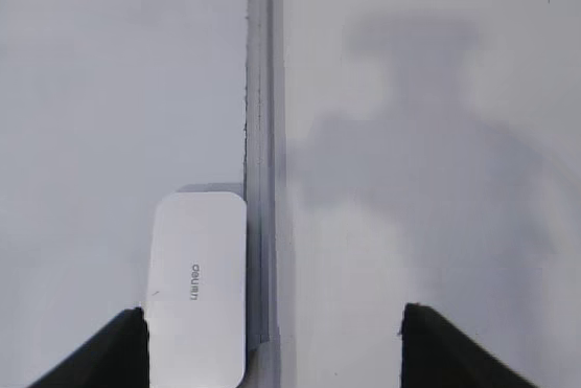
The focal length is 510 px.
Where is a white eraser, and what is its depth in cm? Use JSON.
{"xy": [194, 307], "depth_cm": 31.0}
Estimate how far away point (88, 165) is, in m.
0.40
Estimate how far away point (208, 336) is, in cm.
30.4
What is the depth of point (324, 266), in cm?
36.0
